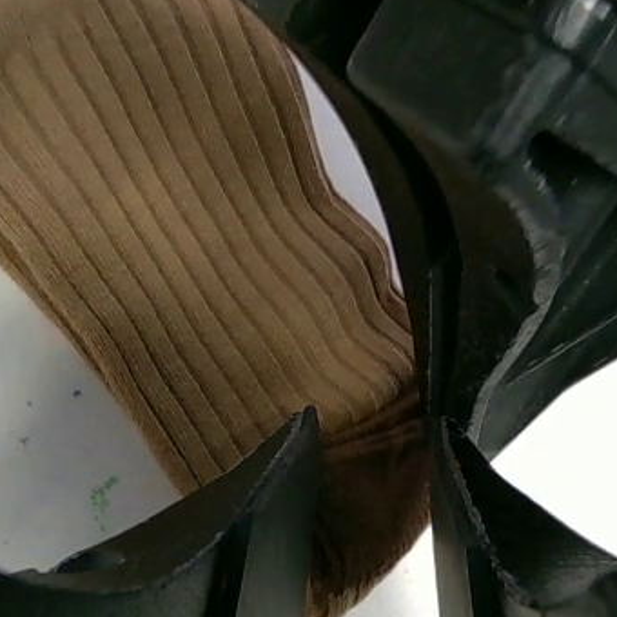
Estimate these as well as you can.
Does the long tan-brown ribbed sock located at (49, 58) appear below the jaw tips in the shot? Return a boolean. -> false
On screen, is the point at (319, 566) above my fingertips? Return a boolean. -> false
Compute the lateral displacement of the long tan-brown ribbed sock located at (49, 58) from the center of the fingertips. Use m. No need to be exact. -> 0.07 m to the left
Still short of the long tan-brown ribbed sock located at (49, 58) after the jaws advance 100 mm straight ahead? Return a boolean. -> false
